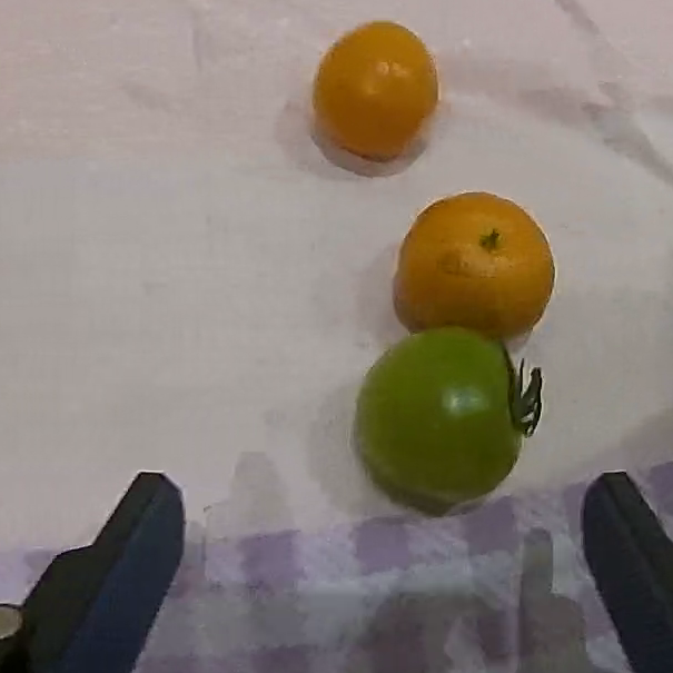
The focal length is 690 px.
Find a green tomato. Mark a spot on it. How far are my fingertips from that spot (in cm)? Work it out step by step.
Where the fingertips would meet: at (384, 481), depth ≈ 13.1 cm
Green tomato: at (443, 414), depth ≈ 13.3 cm
Ahead = object depth - fingertip depth = 13.3 - 13.1 = 0.2 cm
Right of the fingertips ≈ 1.1 cm
Down from the fingertips ≈ -1.3 cm
Distance = √(ahead² + right² + down²) = √(0.2² + 1.1² + (-1.3)²) = 1.7 cm
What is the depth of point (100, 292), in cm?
16.8
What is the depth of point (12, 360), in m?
0.156
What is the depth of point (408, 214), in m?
0.192
